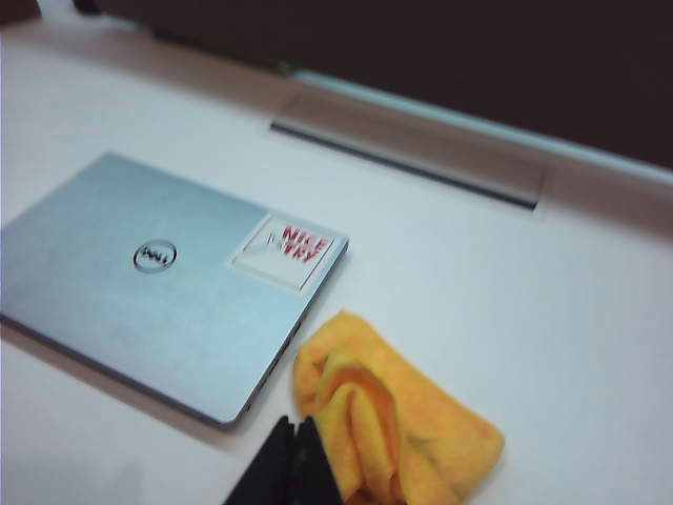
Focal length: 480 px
Q: Pixel 290,186 farther than pixel 239,407 by, in centimetres? Just the number.
A: 21.4
Q: depth of pixel 168,253
Give it in centimetres. Just the number.
A: 47.7
Q: From the camera, how far is pixel 107,304, in centimetres? Just the number.
A: 43.2
Q: Which has the larger depth value, pixel 486,198 or pixel 348,243?
A: pixel 486,198
Q: Calculate the distance from pixel 107,304 to pixel 348,243. Give it in centimetres. Just the number.
A: 23.6
